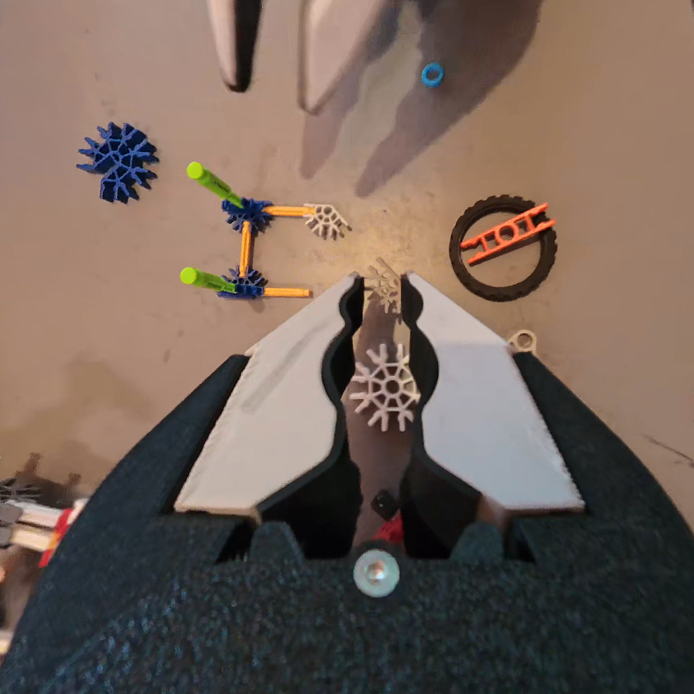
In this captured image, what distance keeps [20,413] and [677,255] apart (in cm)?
31.1

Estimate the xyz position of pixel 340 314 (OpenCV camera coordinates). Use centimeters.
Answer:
(-0.1, -1.0, 11.0)

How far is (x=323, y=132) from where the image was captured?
18.0 centimetres

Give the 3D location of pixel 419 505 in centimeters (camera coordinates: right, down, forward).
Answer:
(1.5, 3.0, 7.8)

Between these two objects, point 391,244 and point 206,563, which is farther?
point 391,244

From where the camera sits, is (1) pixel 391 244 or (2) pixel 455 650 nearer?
(2) pixel 455 650

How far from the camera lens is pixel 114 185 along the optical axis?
19.8 centimetres

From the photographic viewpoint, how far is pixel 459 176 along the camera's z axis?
0.553 ft

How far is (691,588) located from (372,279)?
0.478ft

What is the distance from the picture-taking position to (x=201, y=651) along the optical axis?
4.9 centimetres

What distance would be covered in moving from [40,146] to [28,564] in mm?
204

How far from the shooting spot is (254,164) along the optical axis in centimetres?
18.8

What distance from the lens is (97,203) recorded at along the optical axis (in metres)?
0.204

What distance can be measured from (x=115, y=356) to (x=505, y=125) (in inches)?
8.32

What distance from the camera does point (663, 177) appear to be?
151 millimetres

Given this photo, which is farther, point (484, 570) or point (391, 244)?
point (391, 244)

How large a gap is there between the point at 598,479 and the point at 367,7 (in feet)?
0.422

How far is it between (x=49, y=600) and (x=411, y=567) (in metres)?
0.048

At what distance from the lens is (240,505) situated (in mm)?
67

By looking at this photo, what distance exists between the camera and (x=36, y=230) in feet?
0.690

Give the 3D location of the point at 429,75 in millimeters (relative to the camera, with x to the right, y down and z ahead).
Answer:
(38, -125, 170)
